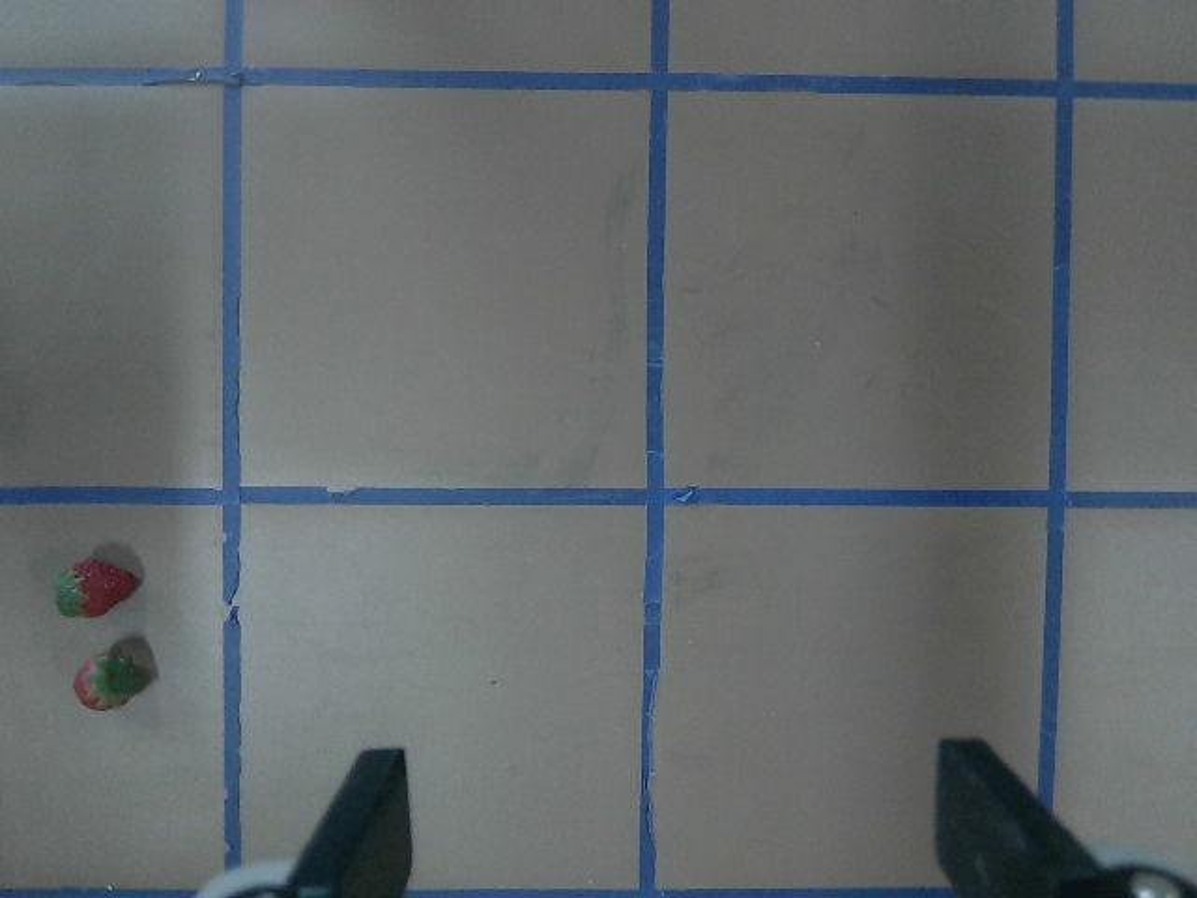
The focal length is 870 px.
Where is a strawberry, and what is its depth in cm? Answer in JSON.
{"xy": [94, 584], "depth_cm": 47.8}
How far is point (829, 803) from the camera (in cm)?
51.4
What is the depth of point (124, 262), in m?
0.49
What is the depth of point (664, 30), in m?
0.49
